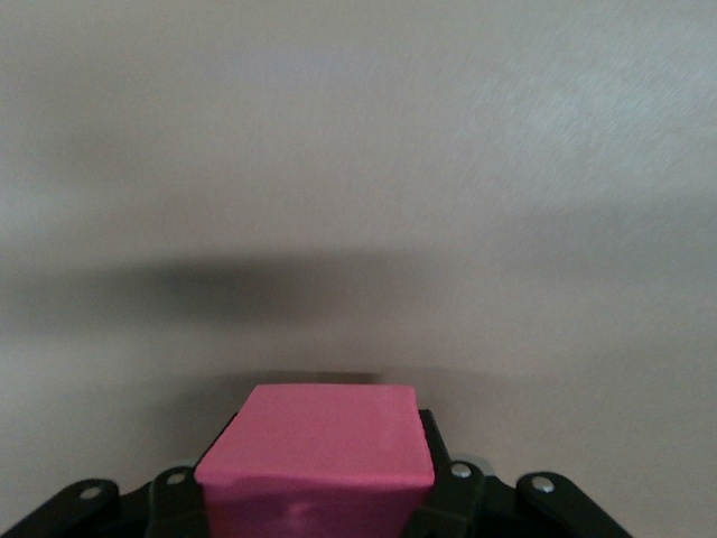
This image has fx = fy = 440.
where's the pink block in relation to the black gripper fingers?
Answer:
between the two fingers
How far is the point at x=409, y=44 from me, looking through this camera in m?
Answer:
Around 0.169 m
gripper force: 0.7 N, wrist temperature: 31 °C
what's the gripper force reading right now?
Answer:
the gripper force is reading 0.7 N.
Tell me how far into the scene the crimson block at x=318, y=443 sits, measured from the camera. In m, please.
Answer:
Around 0.119 m
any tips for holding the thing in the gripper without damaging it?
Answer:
grip it by its opposite sides with gentle, even pressure so it doesn't get dented or slip.
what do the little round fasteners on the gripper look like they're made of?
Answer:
shiny metal
